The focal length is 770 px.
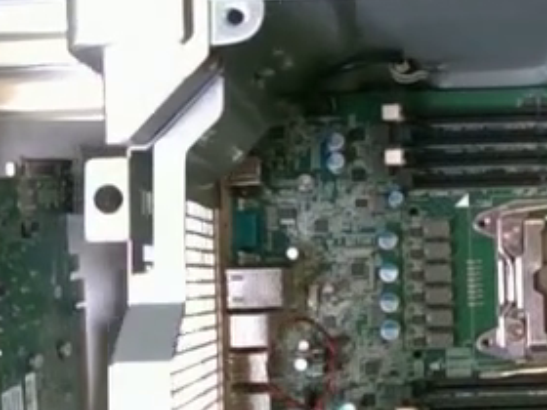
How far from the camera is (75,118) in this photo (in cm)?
40.5

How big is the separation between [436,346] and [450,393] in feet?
0.075

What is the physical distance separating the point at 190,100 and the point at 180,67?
1.4 centimetres

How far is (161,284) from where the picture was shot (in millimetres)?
231

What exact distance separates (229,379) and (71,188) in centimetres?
11.2

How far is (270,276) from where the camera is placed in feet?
1.094

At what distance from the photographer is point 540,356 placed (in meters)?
0.335

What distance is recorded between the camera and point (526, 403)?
0.335m

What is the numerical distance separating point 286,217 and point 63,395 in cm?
12.5

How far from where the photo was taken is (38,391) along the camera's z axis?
0.331 metres

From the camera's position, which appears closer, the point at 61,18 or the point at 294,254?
the point at 294,254

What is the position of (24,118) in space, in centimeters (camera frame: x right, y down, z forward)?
(-12.2, -4.3, 41.0)

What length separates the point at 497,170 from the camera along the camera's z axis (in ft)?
1.141

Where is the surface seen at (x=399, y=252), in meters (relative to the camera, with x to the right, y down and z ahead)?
(0.059, 0.022, 0.353)

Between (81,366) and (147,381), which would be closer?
(147,381)

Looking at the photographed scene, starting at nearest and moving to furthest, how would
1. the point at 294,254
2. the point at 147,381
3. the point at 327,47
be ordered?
the point at 147,381, the point at 327,47, the point at 294,254

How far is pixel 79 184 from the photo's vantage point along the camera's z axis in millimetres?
368
